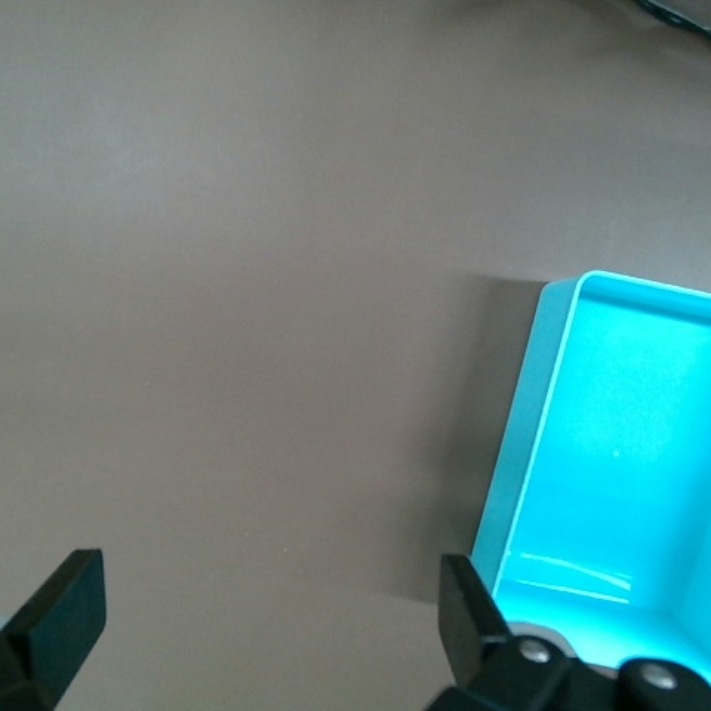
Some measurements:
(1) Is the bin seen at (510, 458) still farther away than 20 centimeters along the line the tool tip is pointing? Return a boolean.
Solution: True
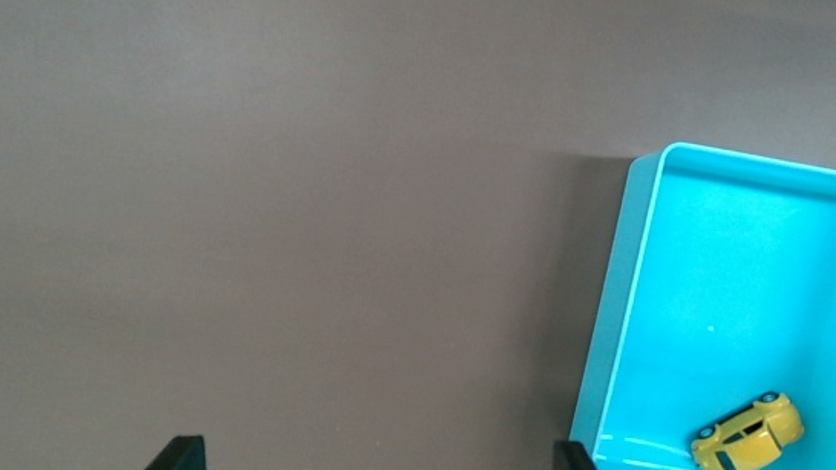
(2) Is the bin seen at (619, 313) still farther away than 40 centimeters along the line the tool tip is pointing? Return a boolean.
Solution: False
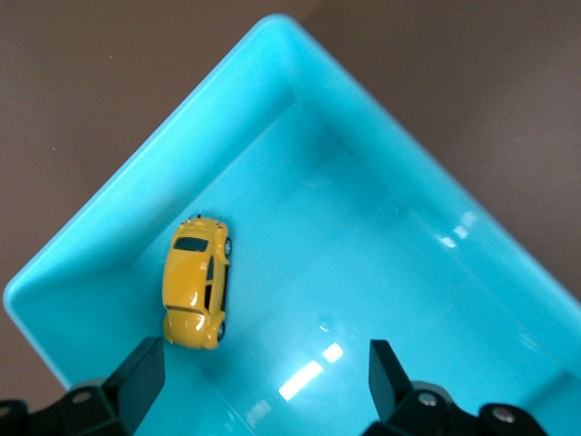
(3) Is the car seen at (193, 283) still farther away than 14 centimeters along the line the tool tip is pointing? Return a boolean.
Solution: False
